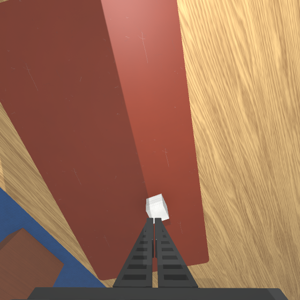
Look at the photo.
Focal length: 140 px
the block at pixel (157,208) from gripper fingertips ... 9.1 cm
